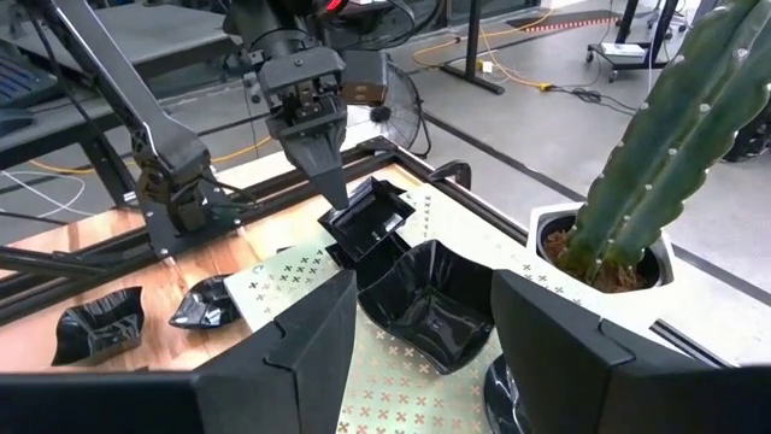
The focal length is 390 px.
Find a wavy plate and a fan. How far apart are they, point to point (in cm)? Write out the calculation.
Wavy plate: at (428, 303), depth ≈ 29.3 cm
Fan: at (396, 103), depth ≈ 210.8 cm
Offset across the image ≈ 68.1 cm
Depth offset = 210.8 - 29.3 = 181.5 cm
Total distance = √(offset across the image² + depth offset²) = √(68.1² + 181.5²) = 193.9 cm
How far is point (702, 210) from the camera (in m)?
1.892
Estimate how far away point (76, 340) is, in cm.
43.0
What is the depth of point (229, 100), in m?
3.157
